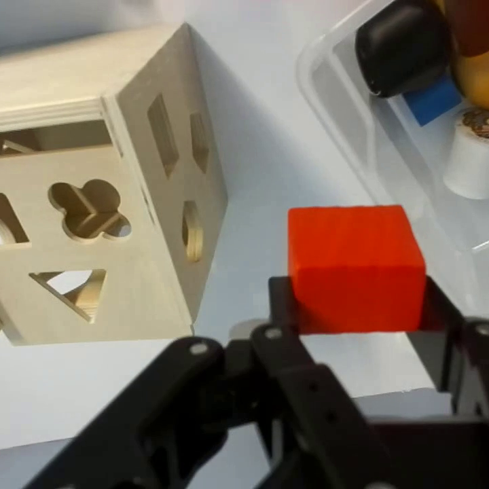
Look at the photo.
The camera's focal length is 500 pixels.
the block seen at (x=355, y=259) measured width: 0.04m
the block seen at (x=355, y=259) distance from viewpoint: 0.15m
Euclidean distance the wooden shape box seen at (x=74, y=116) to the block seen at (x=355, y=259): 0.14m
